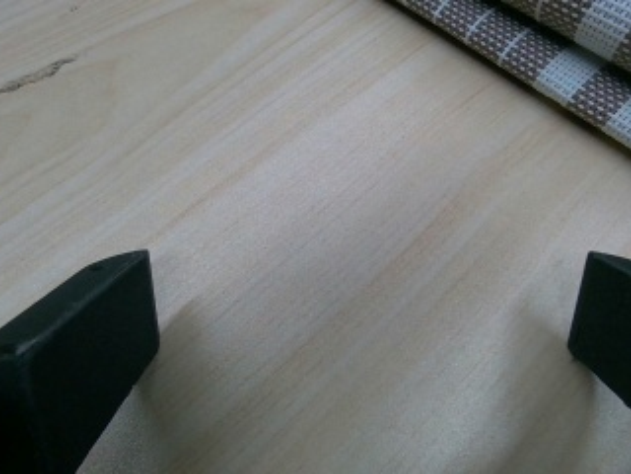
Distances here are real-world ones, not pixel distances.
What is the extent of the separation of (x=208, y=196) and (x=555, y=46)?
0.363 ft

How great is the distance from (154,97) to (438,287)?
0.10 meters

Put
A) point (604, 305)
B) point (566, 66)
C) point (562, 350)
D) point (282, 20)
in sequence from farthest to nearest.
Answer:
point (282, 20)
point (566, 66)
point (562, 350)
point (604, 305)

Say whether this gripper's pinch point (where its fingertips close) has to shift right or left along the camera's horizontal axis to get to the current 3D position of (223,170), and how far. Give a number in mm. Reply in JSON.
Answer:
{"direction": "left", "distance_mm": 38}

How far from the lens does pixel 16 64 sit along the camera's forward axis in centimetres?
13.9

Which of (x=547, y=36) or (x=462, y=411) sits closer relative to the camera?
(x=462, y=411)

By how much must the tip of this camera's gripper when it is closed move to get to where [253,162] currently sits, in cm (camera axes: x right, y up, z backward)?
(-3.0, 2.8, -0.8)

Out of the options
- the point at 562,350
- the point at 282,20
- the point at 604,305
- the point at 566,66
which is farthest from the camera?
the point at 282,20

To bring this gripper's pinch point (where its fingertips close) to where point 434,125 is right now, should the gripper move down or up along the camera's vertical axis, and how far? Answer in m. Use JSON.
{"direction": "up", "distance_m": 0.041}

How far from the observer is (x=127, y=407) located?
93mm

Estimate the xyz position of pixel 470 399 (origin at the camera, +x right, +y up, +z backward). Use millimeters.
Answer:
(34, -36, -93)

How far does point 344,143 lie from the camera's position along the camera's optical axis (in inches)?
4.88

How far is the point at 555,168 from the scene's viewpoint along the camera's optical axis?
0.12 meters

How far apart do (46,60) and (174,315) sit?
10.0 cm

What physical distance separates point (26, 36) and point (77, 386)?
0.14m

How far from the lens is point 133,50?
141 mm

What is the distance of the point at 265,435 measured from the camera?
0.09 meters

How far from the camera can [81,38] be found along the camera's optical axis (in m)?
0.14

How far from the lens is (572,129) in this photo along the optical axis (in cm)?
12.5

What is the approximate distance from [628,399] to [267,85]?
0.12 metres

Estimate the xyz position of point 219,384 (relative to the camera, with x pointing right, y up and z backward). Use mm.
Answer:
(-21, -33, -96)

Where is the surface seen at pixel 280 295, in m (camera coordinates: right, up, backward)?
(-0.008, -0.014, -0.105)

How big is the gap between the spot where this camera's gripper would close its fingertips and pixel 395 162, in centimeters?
3.1

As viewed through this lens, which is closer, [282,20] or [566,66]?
[566,66]

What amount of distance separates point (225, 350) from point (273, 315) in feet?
0.04

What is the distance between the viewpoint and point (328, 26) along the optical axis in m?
0.14

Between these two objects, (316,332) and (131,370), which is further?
(316,332)
